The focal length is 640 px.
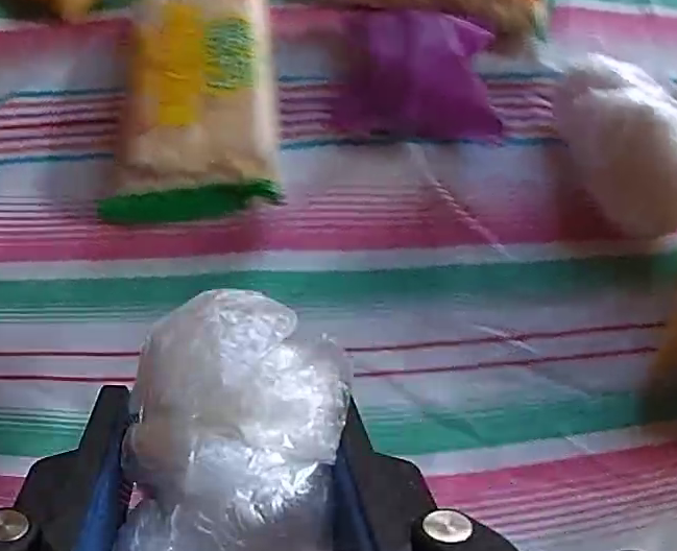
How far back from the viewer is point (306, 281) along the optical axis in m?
0.204

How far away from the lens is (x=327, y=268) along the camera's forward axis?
20.6 centimetres

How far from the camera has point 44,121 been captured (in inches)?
8.89

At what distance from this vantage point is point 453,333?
198mm

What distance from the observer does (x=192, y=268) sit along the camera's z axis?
204mm

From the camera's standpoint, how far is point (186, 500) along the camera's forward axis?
0.318 ft

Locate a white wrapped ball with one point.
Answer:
[639,142]

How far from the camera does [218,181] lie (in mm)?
207

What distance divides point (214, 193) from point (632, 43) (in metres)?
0.203

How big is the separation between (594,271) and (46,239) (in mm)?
189

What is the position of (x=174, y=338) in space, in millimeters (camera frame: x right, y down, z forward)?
(-29, 11, 111)

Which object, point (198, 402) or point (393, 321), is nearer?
point (198, 402)

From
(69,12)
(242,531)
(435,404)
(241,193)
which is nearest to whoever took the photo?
(242,531)

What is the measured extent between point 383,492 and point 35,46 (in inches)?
9.54

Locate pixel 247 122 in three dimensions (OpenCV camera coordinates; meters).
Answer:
(-0.030, -0.052, 0.212)

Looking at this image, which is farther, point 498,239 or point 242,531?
point 498,239

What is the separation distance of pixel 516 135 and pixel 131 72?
0.486ft

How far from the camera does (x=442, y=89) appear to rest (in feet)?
0.754
